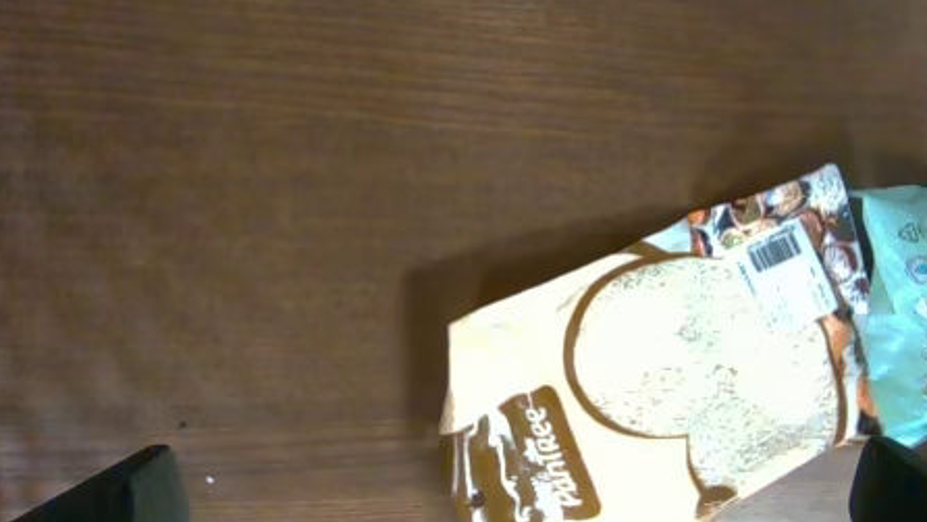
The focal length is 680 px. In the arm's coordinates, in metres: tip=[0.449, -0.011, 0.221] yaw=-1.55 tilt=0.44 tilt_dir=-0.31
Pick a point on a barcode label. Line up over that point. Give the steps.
Barcode label: at (778, 261)
Going straight down, the gripper lands at: (447, 292)
Error right in the image ≈ 0.161 m
Error up in the image ≈ 0.017 m
Image right, in the arm's axes = (cos(yaw), sin(yaw)) = (cos(-1.55), sin(-1.55)) = (0.021, -1.000)
Image up, in the arm's axes = (-sin(yaw), cos(yaw)) = (1.000, 0.021)
Move = error right × image right + error up × image up = 0.161 × (0.021, -1.000) + 0.017 × (1.000, 0.021) = (0.020, -0.161) m
New position = tip + move = (0.449, -0.011) + (0.020, -0.161) = (0.469, -0.172) m
Length of the move = √(0.020² + (-0.161)²) = 0.162 m
Lined up before the move (within 0.02 m)? 0.162 ≥ 0.02, so no
